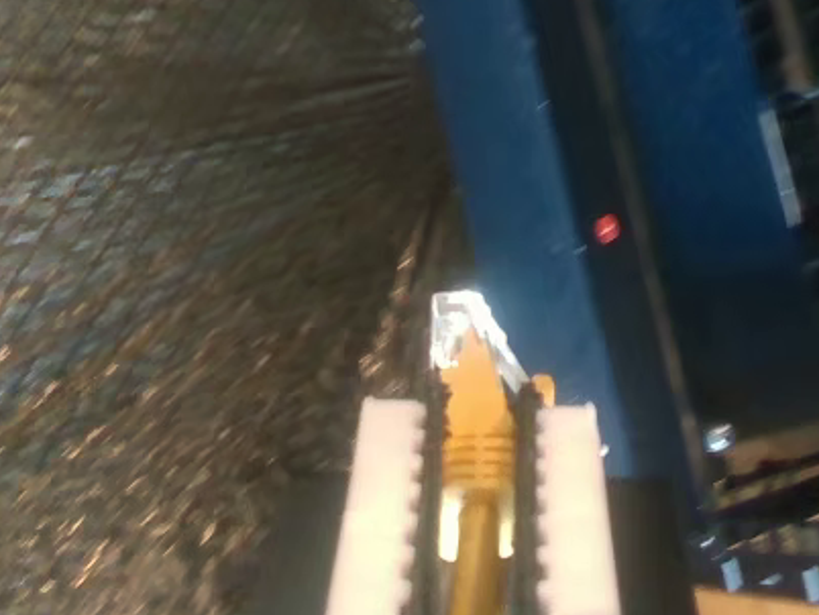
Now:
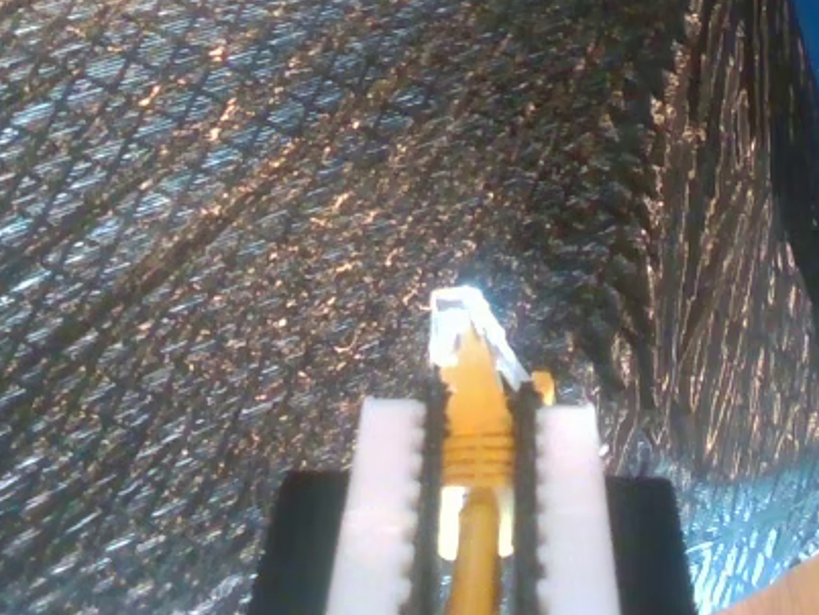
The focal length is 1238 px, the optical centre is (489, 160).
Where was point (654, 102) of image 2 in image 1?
[365, 360]
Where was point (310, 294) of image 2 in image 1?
[58, 518]
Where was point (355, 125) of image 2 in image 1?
[111, 371]
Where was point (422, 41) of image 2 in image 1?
[174, 303]
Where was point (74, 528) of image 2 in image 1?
out of view
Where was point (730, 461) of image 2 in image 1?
out of view
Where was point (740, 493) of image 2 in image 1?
out of view
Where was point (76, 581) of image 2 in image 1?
out of view
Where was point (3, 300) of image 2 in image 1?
out of view
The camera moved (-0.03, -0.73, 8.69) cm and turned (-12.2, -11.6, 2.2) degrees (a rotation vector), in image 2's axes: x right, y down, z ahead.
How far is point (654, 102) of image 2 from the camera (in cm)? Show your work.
Same point in image 1: (365, 360)
Lens distortion: small
Corrected for the turn = (365, 360) rotated by (12.2, 11.6, -2.2) degrees = (620, 94)
Disparity in x = 620 - 654 = -34 px
Pixels from centre = 620 - 489 = 131 px
Depth = (focal length · move right - pixels from centre · move ahead) / disparity = (1238 · (-0.03) - 131 · 8.69) / (-34) = (-37.14 - 1138.39) / (-34) = -1175.53 / (-34) = 34.6 cm
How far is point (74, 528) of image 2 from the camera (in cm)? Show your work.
Same point in image 1: out of view, so can't triangulate
Depth ≈ 30.0 cm
